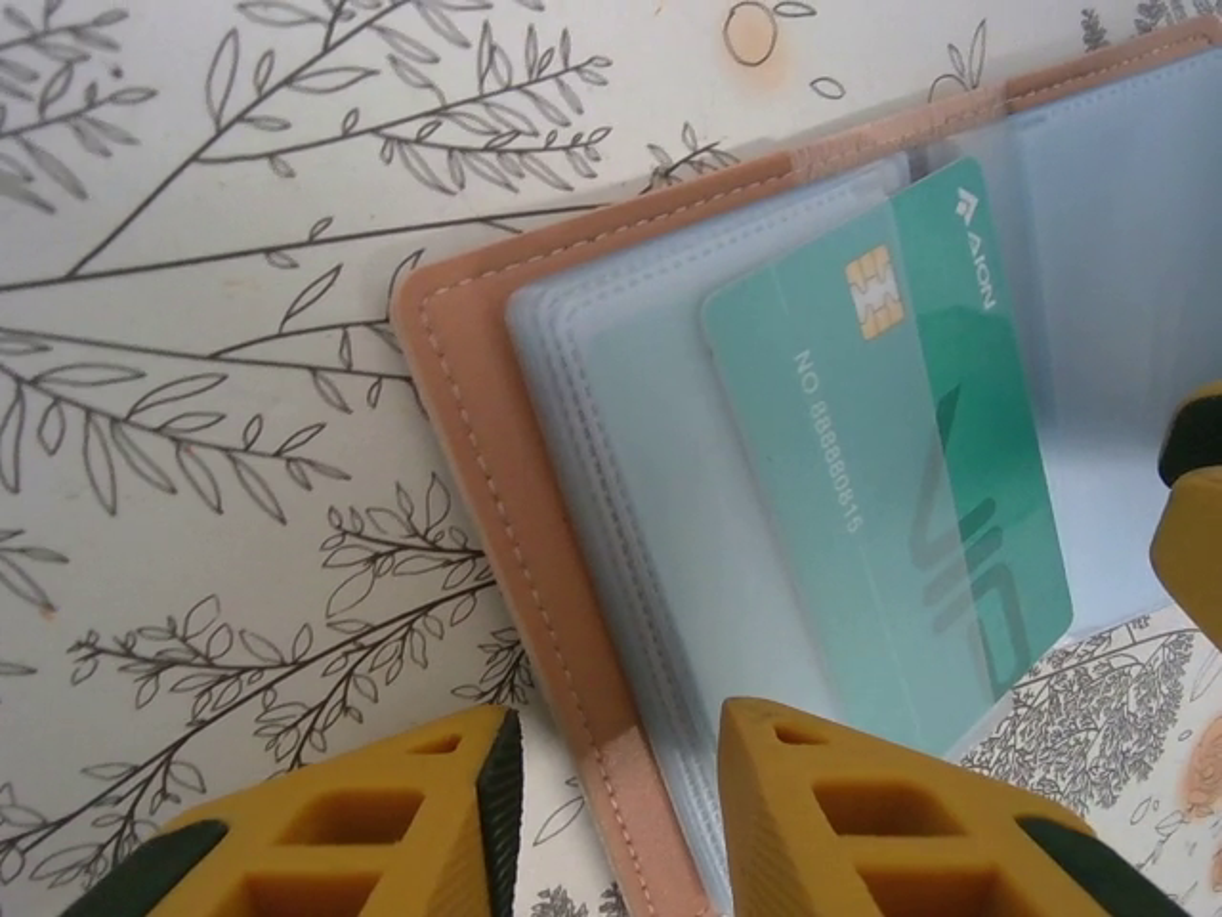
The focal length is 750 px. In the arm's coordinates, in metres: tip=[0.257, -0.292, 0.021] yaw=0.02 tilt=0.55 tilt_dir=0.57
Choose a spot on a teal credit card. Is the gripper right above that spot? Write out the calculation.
Teal credit card: pixel (867, 362)
Where the gripper would land: (592, 713)
Gap right in the image ≈ 0.038 m
Gap up in the image ≈ 0.045 m
Image right, in the arm's axes = (cos(yaw), sin(yaw)) = (cos(0.02), sin(0.02)) = (1.000, 0.020)
Image up, in the arm's axes = (-sin(yaw), cos(yaw)) = (-0.020, 1.000)
Move = gap right · image right + gap up · image up = 0.038 · (1.000, 0.020) + 0.045 · (-0.020, 1.000) = (0.037, 0.046) m
Goal = tip + move = (0.257, -0.292) + (0.037, 0.046) = (0.294, -0.246) m
Length of the move = √(0.037² + 0.046²) = 0.059 m
Lined up (within 0.02 m)? 0.059 ≥ 0.02, so no
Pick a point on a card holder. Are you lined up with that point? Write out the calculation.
Card holder: pixel (451, 304)
Where the gripper would land: (592, 713)
Gap right in the image ≈ -0.016 m
Gap up in the image ≈ 0.053 m
Image right, in the arm's axes = (cos(yaw), sin(yaw)) = (cos(0.02), sin(0.02)) = (1.000, 0.020)
Image up, in the arm's axes = (-sin(yaw), cos(yaw)) = (-0.020, 1.000)
Move = gap right · image right + gap up · image up = -0.016 · (1.000, 0.020) + 0.053 · (-0.020, 1.000) = (-0.017, 0.053) m
Goal = tip + move = (0.257, -0.292) + (-0.017, 0.053) = (0.240, -0.239) m
Length of the move = √((-0.017)² + 0.053²) = 0.056 m
Lined up (within 0.02 m)? 0.056 ≥ 0.02, so no
